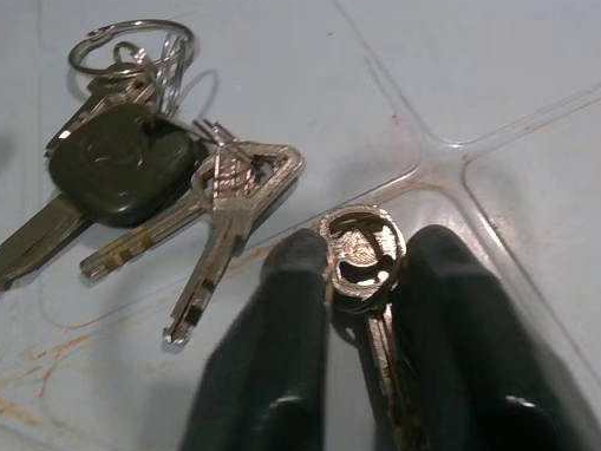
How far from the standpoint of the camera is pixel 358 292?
10.8 cm

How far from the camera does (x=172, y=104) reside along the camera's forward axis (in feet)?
0.472

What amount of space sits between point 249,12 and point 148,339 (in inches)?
4.87

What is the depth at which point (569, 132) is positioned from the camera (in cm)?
12.8

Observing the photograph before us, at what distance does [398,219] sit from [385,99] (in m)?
0.044

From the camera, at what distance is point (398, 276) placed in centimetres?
11.0

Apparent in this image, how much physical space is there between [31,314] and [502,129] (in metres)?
0.128

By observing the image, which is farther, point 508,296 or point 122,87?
point 122,87

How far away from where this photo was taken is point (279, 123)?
0.138 m

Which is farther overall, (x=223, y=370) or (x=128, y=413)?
(x=128, y=413)

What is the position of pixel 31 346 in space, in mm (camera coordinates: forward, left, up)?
(109, 59, -27)

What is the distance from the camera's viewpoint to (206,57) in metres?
0.160

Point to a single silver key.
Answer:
(364, 276)

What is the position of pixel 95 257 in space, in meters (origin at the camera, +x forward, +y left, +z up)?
(0.116, 0.049, -0.008)

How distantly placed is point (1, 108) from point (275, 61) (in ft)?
0.282

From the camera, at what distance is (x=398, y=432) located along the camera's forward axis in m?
0.086

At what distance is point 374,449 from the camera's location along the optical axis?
87 millimetres

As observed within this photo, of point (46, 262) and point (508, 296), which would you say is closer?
point (508, 296)
